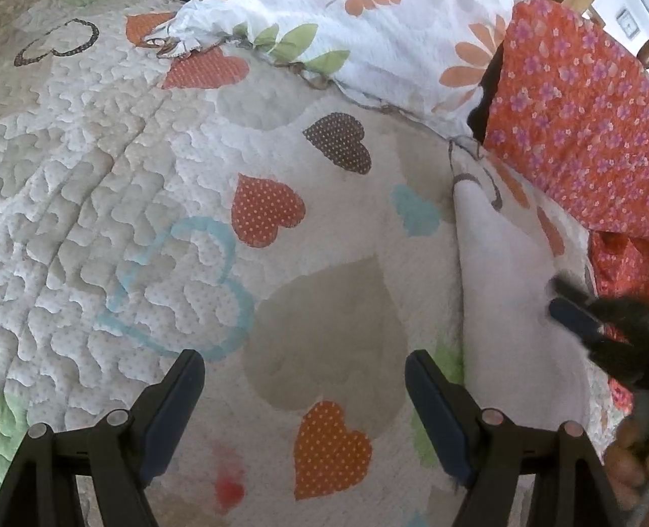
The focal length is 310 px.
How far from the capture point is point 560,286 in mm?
185

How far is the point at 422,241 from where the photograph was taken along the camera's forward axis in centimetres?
26.9

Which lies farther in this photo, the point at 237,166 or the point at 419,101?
the point at 419,101

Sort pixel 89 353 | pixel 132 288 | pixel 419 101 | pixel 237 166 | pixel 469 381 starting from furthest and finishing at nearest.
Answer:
pixel 419 101 → pixel 237 166 → pixel 469 381 → pixel 132 288 → pixel 89 353

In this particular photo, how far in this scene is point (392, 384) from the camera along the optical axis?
19.5cm

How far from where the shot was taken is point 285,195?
0.233m

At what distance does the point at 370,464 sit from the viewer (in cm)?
16.2

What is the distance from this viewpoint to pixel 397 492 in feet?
0.518

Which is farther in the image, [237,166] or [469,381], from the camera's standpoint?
[237,166]

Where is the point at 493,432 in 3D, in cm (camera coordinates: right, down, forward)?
(4.6, 4.4, 6.4)

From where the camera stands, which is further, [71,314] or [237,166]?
[237,166]

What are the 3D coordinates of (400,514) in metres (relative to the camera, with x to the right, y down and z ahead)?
(0.054, 0.165, 0.151)

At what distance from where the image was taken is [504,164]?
1.525ft

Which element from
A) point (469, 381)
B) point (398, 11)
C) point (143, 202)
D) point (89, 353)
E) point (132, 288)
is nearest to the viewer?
point (89, 353)

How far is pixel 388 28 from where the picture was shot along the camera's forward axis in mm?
264

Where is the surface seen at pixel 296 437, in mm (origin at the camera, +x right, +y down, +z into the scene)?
(-15, 98, 155)

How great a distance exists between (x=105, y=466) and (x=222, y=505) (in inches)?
4.24

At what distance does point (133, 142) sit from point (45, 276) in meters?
0.121

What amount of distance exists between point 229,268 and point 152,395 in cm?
11.9

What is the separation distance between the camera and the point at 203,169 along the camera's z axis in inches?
8.31

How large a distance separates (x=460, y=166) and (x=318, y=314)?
284mm

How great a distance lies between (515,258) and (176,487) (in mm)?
323

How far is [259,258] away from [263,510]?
15.6cm
